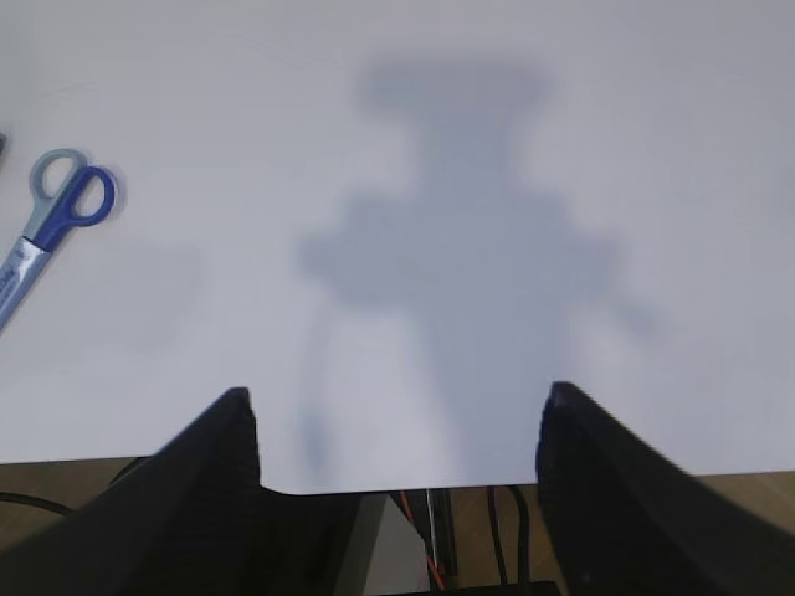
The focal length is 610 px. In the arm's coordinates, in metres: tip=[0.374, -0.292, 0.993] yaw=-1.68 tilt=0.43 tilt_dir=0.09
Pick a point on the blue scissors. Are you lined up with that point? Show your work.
Blue scissors: pixel (56, 216)
Where the gripper would land: (422, 319)
Gap right in the picture ≈ -0.203 m
Gap up in the picture ≈ 0.057 m
Picture right, in the arm's axes = (cos(yaw), sin(yaw)) = (cos(-1.68), sin(-1.68)) = (-0.109, -0.994)
Picture up, in the arm's axes = (-sin(yaw), cos(yaw)) = (0.994, -0.109)
Move = gap right × picture right + gap up × picture up = -0.203 × (-0.109, -0.994) + 0.057 × (0.994, -0.109) = (0.079, 0.196) m
New position = tip + move = (0.374, -0.292) + (0.079, 0.196) = (0.453, -0.096) m
Distance to move = √(0.079² + 0.196²) = 0.211 m
Lined up (within 0.02 m)? 0.211 ≥ 0.02, so no
